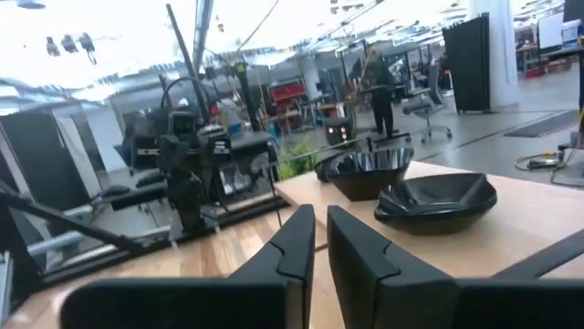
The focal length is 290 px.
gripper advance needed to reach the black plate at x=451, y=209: 93mm
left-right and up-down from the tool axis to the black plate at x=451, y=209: 106mm right and 50mm down
